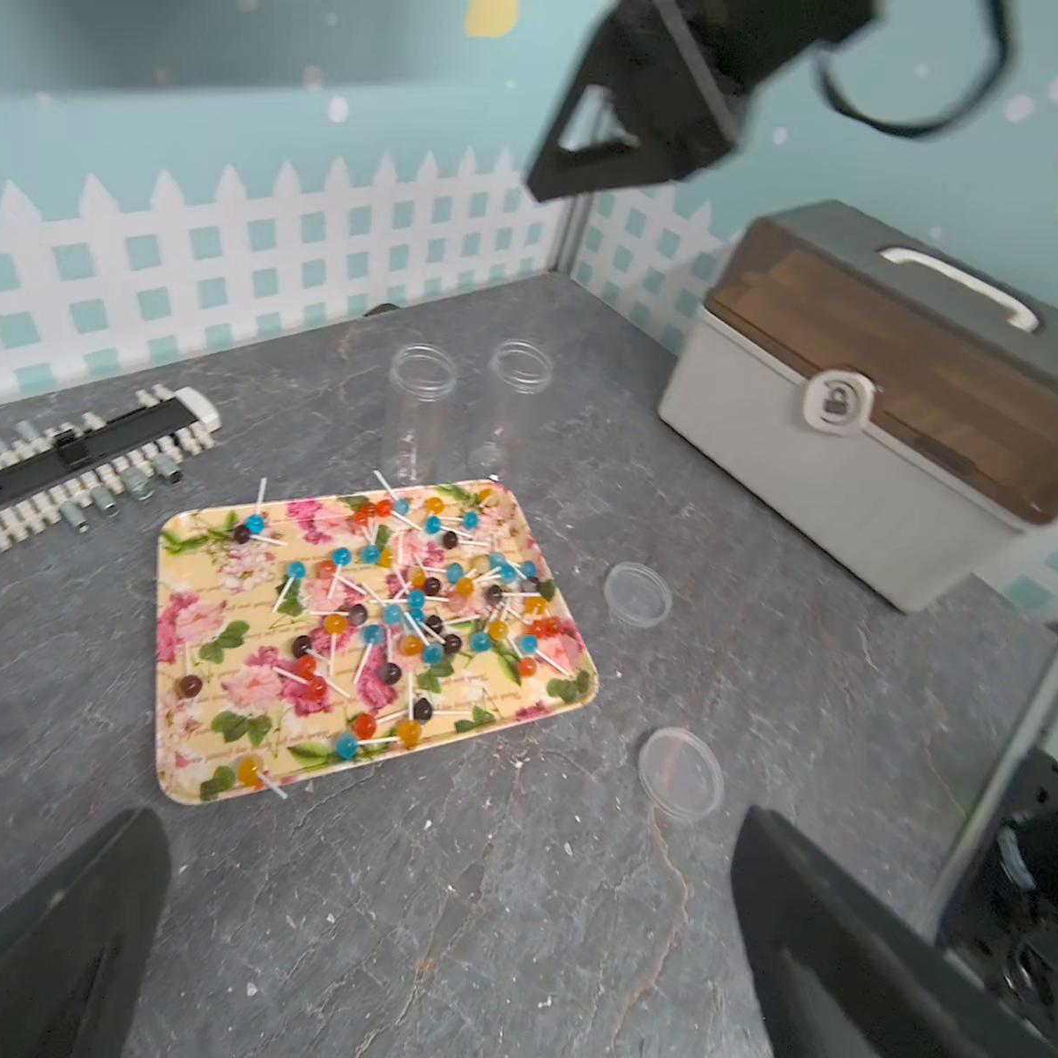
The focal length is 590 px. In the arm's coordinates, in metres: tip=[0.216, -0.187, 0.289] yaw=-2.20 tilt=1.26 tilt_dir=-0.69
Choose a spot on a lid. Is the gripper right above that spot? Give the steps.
Lid: at (677, 762)
Going straight down, the gripper lands at: (342, 1044)
Gap right in the image: about 0.219 m
Gap up in the image: about 0.144 m
Image right, in the arm's axes = (cos(yaw), sin(yaw)) = (cos(-2.20), sin(-2.20)) = (-0.589, -0.808)
Image up, in the arm's axes = (-sin(yaw), cos(yaw)) = (0.808, -0.589)
Move = gap right * image right + gap up * image up = 0.219 * (-0.589, -0.808) + 0.144 * (0.808, -0.589) = (-0.013, -0.262) m
New position = tip + move = (0.216, -0.187) + (-0.013, -0.262) = (0.203, -0.449) m
Length of the move = sqrt((-0.013)^2 + (-0.262)^2) = 0.262 m
Lined up (within 0.02 m)? 0.262 >= 0.02, so no
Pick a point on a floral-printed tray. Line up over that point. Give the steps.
Floral-printed tray: at (254, 714)
Going straight down, the gripper lands at: (342, 1044)
Gap right in the image: about -0.074 m
Gap up in the image: about 0.154 m
Image right, in the arm's axes = (cos(yaw), sin(yaw)) = (cos(-2.20), sin(-2.20)) = (-0.589, -0.808)
Image up, in the arm's axes = (-sin(yaw), cos(yaw)) = (0.808, -0.589)
Move = gap right * image right + gap up * image up = -0.074 * (-0.589, -0.808) + 0.154 * (0.808, -0.589) = (0.168, -0.031) m
New position = tip + move = (0.216, -0.187) + (0.168, -0.031) = (0.384, -0.218) m
Length of the move = sqrt(0.168^2 + (-0.031)^2) = 0.171 m
Lined up before the move (within 0.02 m)? 0.171 >= 0.02, so no
